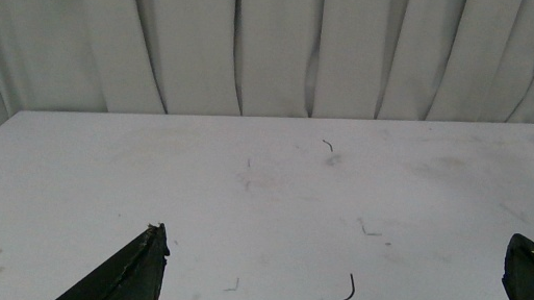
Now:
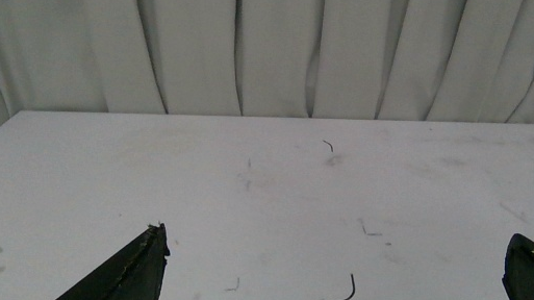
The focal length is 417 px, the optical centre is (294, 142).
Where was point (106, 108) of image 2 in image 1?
[106, 109]
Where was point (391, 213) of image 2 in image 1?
[391, 212]
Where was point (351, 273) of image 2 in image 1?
[350, 273]
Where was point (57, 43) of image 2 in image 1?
[56, 43]
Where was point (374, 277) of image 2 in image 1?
[373, 277]
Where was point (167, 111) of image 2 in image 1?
[166, 112]
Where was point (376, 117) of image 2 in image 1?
[375, 116]
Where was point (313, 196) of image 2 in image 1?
[313, 196]
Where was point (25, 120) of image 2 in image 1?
[24, 120]
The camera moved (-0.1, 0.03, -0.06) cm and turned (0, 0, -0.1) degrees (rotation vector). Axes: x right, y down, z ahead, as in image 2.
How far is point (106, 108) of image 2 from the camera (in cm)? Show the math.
Same point in image 1: (106, 109)
Lens distortion: small
With the camera's turn undone = (106, 109) rotated by (0, 0, 0.1) degrees = (106, 109)
Shift in y = 109 − 108 = 1 px, too small to triangulate
Depth ≈ 68.4 cm
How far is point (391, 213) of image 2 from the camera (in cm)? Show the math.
Same point in image 1: (391, 212)
Lens distortion: small
With the camera's turn undone = (391, 212) rotated by (0, 0, 0.1) degrees = (391, 212)
Shift in y = 212 − 213 = -1 px, too small to triangulate
Depth ≈ 50.1 cm
